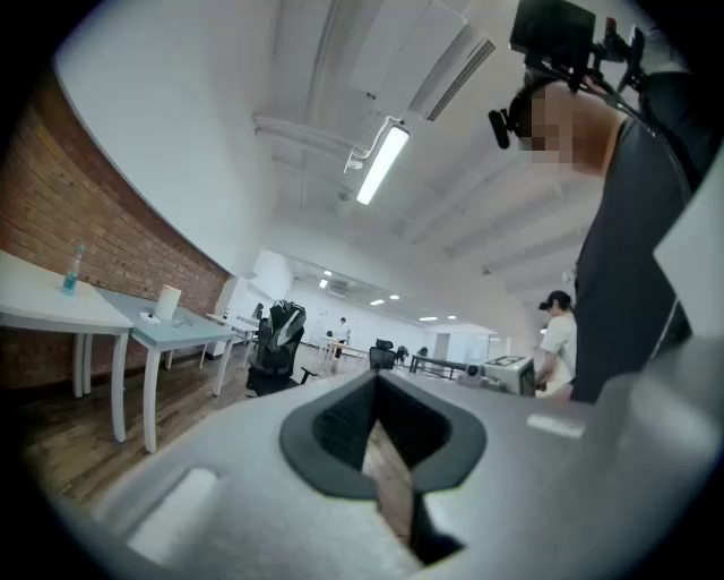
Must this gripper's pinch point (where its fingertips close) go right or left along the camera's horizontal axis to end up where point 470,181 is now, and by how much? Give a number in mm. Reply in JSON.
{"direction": "right", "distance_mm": 1371}

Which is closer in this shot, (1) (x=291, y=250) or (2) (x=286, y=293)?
(1) (x=291, y=250)

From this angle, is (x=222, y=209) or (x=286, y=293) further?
(x=286, y=293)

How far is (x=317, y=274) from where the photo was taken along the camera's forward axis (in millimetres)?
5136

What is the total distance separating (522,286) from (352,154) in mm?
5508

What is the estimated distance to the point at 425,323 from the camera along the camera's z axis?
4.71m

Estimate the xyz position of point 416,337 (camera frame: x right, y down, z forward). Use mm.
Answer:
(1397, 1469, 4697)

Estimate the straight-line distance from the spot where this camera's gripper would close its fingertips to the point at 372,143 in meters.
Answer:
1.87

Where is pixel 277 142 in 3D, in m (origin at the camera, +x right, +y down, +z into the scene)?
(-1.193, -1.896, 1.676)

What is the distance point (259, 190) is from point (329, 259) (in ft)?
5.33

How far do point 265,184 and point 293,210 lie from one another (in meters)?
0.89

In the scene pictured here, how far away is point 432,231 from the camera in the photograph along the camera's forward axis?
324.3 centimetres

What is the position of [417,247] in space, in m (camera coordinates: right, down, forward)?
(1.159, -0.907, 3.840)

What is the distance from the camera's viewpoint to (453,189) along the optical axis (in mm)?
2138

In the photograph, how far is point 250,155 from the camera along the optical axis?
4.709ft

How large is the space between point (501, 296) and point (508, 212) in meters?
3.42

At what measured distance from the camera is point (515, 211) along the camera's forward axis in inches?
83.55

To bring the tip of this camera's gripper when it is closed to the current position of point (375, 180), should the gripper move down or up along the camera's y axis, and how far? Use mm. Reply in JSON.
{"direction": "up", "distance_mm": 1313}

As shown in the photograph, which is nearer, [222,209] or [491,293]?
[222,209]

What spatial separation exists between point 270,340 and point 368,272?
7.170 ft

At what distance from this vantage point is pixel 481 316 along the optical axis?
4.09m

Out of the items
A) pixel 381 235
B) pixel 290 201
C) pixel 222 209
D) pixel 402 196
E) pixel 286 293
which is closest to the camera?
pixel 222 209

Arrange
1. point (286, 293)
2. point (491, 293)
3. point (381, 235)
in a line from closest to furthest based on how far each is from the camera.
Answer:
1. point (381, 235)
2. point (491, 293)
3. point (286, 293)

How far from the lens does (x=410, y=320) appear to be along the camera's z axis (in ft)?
15.37

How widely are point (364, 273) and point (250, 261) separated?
2.04 m

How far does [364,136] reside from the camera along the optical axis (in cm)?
146.6

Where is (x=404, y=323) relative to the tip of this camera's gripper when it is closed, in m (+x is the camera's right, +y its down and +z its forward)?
(1.048, 1.041, 4.758)
